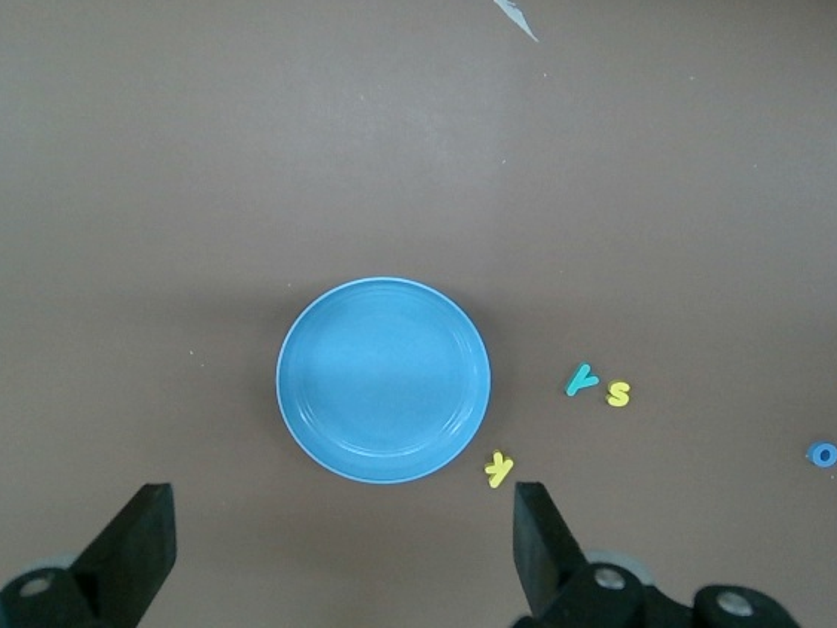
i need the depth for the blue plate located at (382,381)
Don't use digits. five hundred fifty-one millimetres
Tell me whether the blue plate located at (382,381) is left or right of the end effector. right
